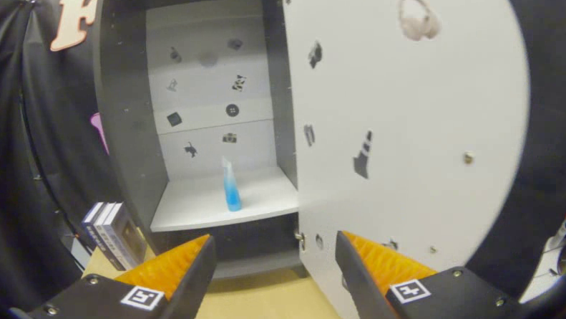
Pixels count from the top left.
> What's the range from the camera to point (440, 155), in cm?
14.5 centimeters
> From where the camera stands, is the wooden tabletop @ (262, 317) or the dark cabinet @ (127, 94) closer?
The dark cabinet
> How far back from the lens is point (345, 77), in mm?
242 millimeters
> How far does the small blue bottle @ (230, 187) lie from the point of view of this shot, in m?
0.490 meters
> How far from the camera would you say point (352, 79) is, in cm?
23.0 centimeters
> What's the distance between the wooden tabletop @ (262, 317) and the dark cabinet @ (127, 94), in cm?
69.7 centimeters
